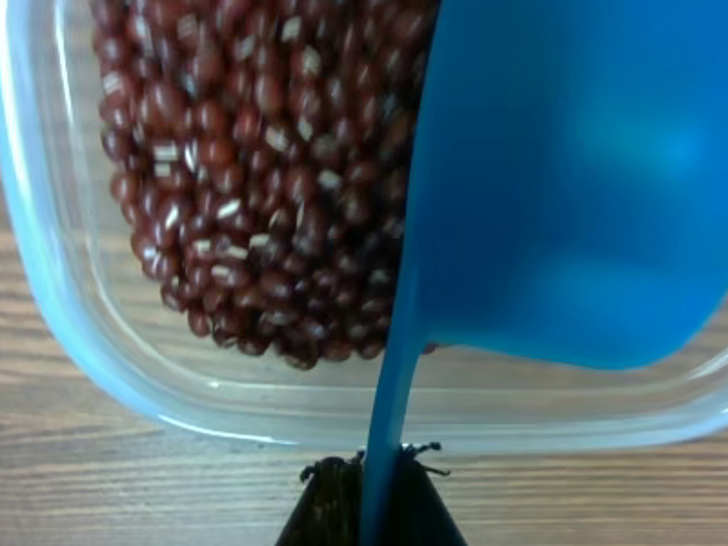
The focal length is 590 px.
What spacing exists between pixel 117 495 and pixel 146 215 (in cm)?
14.9

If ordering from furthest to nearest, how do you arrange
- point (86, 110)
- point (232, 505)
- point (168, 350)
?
1. point (232, 505)
2. point (168, 350)
3. point (86, 110)

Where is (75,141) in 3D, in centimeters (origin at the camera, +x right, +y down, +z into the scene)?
(-5.1, -2.4, 10.7)

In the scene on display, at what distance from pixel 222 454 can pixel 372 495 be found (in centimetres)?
15.5

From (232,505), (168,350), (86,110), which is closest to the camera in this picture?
(86,110)

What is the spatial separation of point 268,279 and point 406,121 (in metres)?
0.043

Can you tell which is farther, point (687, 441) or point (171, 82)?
point (687, 441)

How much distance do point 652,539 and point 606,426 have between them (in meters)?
0.063

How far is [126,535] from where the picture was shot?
0.231m

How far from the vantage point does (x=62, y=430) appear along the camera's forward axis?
212mm

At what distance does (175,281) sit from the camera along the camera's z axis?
12.7cm

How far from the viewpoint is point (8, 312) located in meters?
0.195

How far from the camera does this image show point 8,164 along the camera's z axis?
10.1 cm

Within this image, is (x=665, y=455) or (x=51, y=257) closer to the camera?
(x=51, y=257)

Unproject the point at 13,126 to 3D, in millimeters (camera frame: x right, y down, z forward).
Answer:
(-57, -24, 99)

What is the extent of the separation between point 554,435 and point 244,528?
12.4 centimetres

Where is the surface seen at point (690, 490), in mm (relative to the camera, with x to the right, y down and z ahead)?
(127, 85, 224)

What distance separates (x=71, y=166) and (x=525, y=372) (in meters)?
0.154

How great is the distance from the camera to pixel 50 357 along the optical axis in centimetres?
20.1

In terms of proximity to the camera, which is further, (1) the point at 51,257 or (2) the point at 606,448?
(2) the point at 606,448

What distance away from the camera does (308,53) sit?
0.108 metres

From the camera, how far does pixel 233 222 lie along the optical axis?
0.390ft

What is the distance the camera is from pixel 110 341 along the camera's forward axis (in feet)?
0.386
